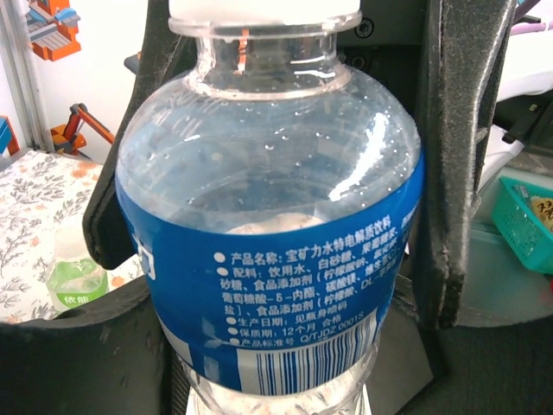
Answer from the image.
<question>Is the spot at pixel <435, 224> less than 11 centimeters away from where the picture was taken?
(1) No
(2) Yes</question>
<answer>2</answer>
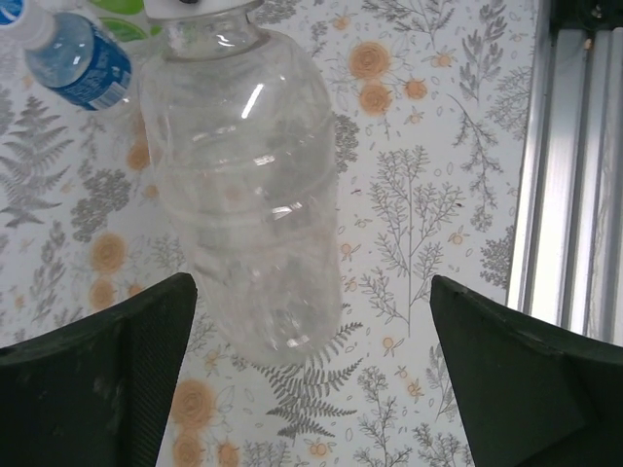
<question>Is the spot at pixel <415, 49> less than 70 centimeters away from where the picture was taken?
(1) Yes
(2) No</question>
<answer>1</answer>
